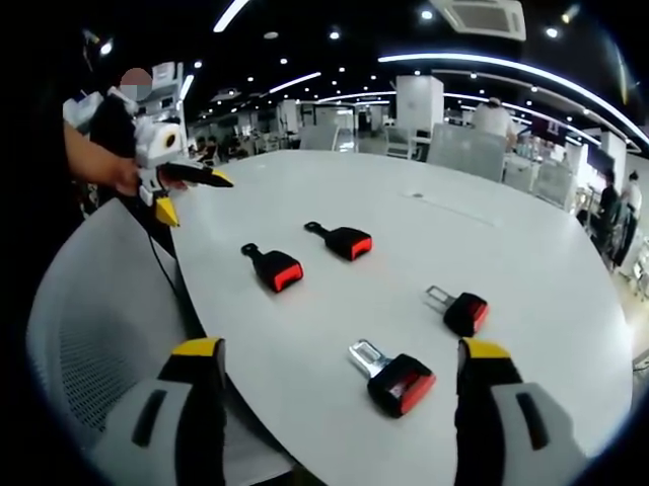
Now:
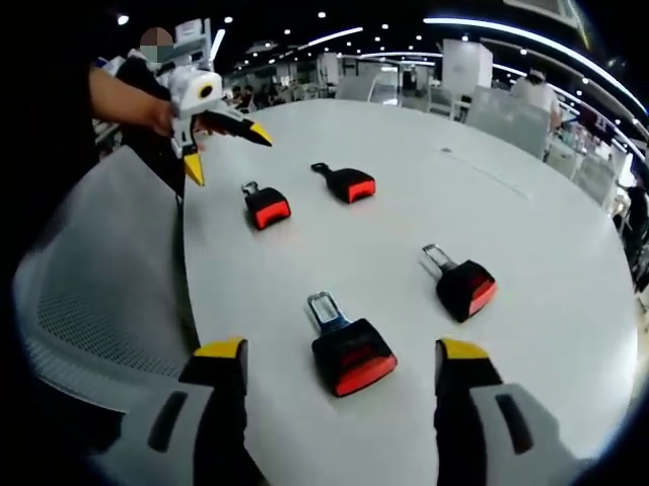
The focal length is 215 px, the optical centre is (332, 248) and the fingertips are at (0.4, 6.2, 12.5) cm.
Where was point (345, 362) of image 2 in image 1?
[397, 390]
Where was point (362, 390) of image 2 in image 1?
[414, 408]
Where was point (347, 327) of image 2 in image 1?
[391, 363]
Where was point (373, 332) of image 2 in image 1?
[414, 361]
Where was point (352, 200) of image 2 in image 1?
[354, 258]
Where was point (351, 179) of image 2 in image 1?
[350, 238]
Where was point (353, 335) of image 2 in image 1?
[399, 368]
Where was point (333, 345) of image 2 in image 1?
[384, 379]
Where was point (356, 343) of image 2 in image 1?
[403, 373]
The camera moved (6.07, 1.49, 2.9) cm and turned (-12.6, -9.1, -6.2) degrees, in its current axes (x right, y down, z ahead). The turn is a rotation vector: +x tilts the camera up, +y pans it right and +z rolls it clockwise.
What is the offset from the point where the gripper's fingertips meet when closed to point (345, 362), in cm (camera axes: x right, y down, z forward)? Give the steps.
Same point in image 1: (397, 390)
Lens distortion: too large to triangulate
Depth ≈ 12.4 cm
Right of the camera ≈ 0.9 cm
Down from the camera ≈ 7.4 cm
From the fingertips = (right, down, depth) - fingertips = (0.9, 7.4, 12.4) - (0.4, 6.2, 12.5) = (0.5, 1.2, -0.1) cm
Between the fingers? maybe
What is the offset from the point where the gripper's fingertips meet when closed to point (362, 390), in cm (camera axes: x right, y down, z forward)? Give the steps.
Same point in image 1: (414, 408)
Lens distortion: too large to triangulate
Depth ≈ 13.2 cm
Right of the camera ≈ 2.2 cm
Down from the camera ≈ 10.5 cm
From the fingertips = (right, down, depth) - fingertips = (2.2, 10.5, 13.2) - (0.4, 6.2, 12.5) = (1.8, 4.3, 0.7) cm
Between the fingers? no
